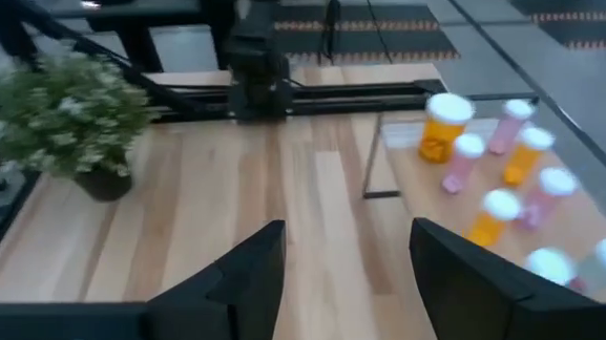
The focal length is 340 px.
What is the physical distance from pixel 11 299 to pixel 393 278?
47.8 centimetres

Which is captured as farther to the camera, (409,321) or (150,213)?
(150,213)

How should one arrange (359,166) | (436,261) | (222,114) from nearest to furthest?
1. (436,261)
2. (359,166)
3. (222,114)

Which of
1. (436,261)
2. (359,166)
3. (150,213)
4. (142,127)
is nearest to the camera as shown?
(436,261)

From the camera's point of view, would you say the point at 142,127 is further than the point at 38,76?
Yes

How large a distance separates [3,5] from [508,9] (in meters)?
3.754

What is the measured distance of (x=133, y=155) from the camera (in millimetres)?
603

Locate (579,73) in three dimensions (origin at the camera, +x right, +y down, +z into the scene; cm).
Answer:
(201.4, -70.1, 237.9)

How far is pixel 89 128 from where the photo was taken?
41.8 cm

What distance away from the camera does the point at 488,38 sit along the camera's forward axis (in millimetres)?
2726

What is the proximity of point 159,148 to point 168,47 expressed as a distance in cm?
202.7

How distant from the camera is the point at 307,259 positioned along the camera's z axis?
0.460 meters

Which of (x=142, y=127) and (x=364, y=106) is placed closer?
(x=142, y=127)

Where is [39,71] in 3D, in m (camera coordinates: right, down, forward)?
(-0.302, -0.112, 0.401)

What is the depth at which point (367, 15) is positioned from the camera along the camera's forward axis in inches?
118.21

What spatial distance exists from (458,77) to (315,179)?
215.6cm

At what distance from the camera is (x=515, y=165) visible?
34.0 centimetres

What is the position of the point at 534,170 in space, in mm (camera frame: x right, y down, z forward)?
(261, 1, 371)

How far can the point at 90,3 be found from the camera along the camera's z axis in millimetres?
877

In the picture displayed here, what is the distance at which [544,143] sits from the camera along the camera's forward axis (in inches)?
12.24

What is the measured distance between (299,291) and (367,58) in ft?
7.612

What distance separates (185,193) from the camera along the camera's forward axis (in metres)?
0.544

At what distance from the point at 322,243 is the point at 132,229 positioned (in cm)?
27.5
